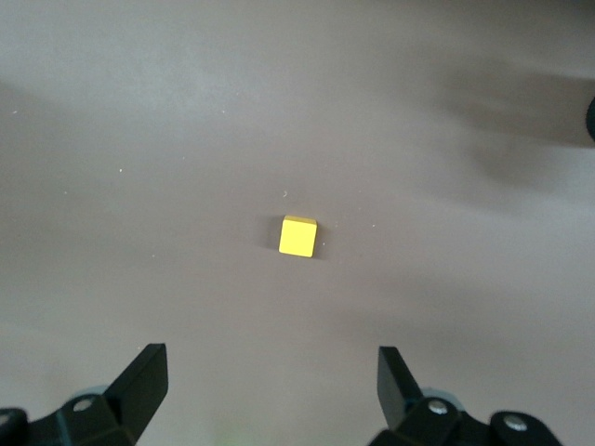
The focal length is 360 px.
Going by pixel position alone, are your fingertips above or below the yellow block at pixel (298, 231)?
Below
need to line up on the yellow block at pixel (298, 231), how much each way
Right 1.3cm, up 0.5cm
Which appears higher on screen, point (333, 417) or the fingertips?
The fingertips
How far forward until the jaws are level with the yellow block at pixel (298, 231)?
~38.1cm
